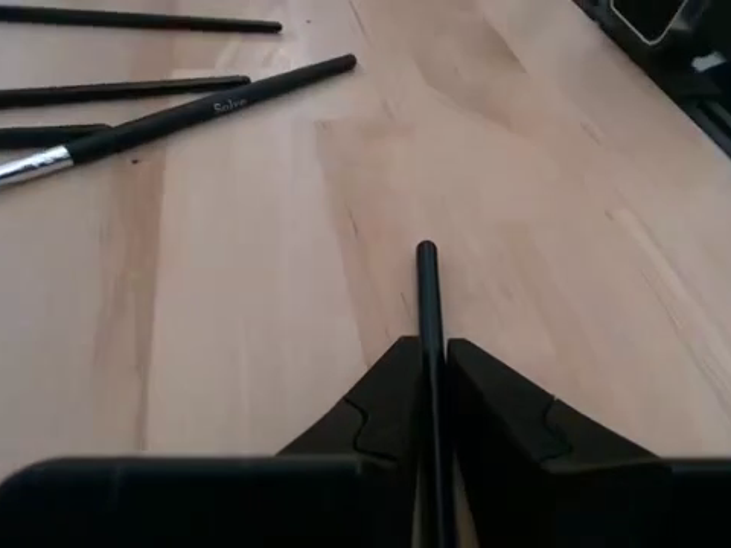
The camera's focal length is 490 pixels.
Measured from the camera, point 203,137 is one hundred twenty-nine millimetres away.
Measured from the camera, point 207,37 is one hundred fifty-eight millimetres away.
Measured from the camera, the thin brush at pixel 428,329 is ninety-seven millimetres away.
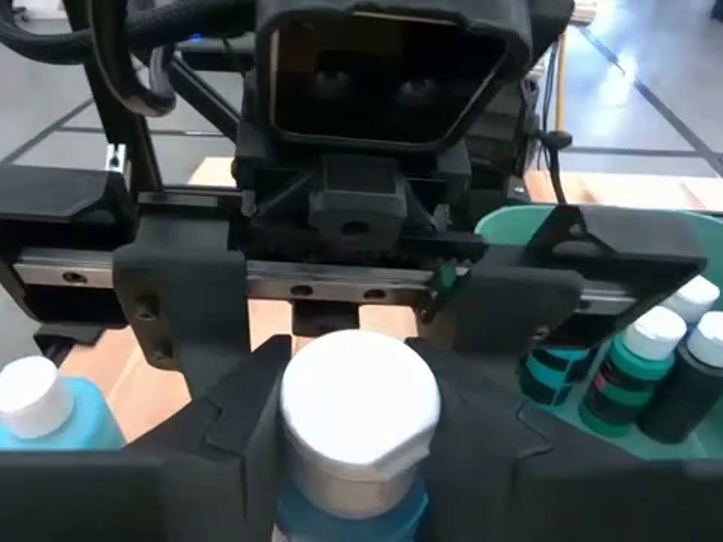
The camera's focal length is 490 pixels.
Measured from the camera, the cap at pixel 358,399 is eighty-two millimetres away.
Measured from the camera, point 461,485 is seventy-eight millimetres away.
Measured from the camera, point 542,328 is one hundred twenty-seven millimetres away.
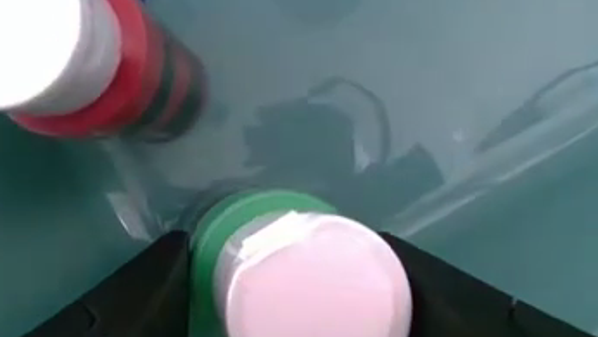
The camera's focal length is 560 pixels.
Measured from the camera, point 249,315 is seventy-seven millimetres away.
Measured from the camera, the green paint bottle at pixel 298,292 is seventy-eight millimetres away.
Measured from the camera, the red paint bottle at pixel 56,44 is seventy-nine millimetres away.
